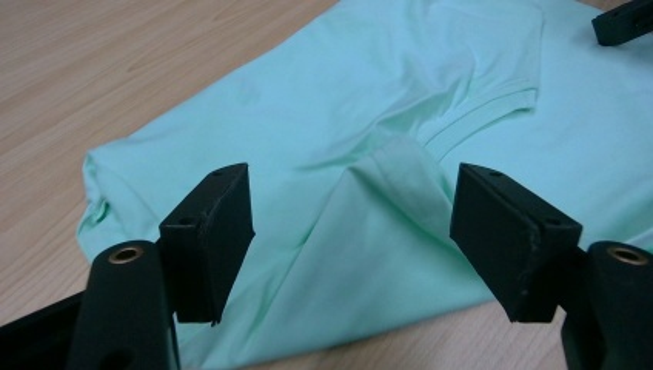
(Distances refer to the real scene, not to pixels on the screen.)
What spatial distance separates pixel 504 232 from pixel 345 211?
0.10 metres

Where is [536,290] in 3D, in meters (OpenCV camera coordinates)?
(0.044, 0.022, 0.070)

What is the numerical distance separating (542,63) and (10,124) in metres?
0.35

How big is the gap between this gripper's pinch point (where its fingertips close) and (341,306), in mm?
62

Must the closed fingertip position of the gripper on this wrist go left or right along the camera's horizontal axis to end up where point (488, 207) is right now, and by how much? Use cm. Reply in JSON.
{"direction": "right", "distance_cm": 3.0}

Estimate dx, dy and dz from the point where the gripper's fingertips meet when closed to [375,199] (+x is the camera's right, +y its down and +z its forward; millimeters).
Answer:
(15, 5, 59)

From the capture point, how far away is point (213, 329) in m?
0.15

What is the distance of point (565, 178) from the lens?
17.9 cm

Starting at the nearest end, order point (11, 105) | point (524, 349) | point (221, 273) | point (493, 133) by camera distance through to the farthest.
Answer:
point (221, 273) → point (524, 349) → point (493, 133) → point (11, 105)

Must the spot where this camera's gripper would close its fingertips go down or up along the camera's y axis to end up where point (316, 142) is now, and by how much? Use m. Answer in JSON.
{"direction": "up", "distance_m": 0.027}

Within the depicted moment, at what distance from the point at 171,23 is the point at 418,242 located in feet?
0.81

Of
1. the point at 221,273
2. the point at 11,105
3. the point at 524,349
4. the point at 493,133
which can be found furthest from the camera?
the point at 11,105

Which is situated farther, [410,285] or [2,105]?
[2,105]

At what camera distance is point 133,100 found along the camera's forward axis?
8.65 inches

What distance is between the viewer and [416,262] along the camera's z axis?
0.513 feet

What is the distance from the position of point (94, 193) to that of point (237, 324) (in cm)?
11.2

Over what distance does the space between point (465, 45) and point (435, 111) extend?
0.229ft

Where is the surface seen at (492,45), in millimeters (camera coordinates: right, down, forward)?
(117, -99, 234)

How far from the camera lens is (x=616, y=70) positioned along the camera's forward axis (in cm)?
21.8

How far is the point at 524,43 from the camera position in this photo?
0.23 metres

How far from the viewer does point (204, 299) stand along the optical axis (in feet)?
0.23

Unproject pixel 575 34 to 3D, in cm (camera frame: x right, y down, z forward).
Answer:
(17.8, -10.8, 23.8)

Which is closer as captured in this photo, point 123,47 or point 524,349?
point 524,349

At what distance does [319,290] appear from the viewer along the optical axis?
0.492 ft

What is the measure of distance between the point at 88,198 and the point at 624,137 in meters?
0.30

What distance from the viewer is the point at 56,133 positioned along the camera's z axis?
0.21 m
